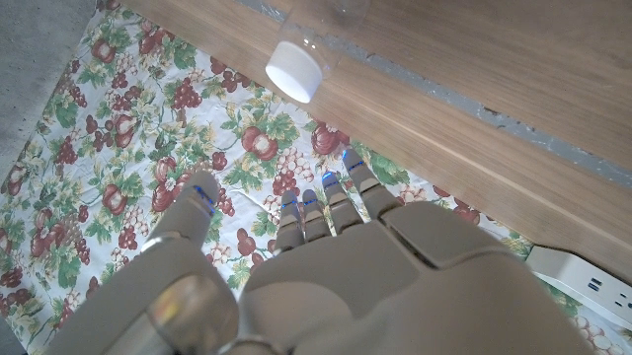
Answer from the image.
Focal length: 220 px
**Question:** farther from camera: the floral cloth at (129, 149) than the point at (264, 154)? Reply YES or NO.
**Answer:** YES

**Question:** Out of the point at (240, 207) and the point at (46, 289), which is closer in?
**Answer:** The point at (240, 207)

**Question:** The point at (373, 88) is how far from the camera?
**Answer:** 254mm

**Question:** Which is the more faraway one, the point at (76, 274) or the point at (501, 171)?
**Answer:** The point at (76, 274)

**Question:** What's the camera's distance to the point at (490, 64)?
**Answer:** 147mm

**Question:** Estimate, in the real 3D scene, the distance from the point at (76, 274) to the floral cloth at (129, 149).
**Answer:** 321mm

**Question:** How far is it from the point at (46, 289) over to the point at (490, 64)?
**Answer:** 987mm

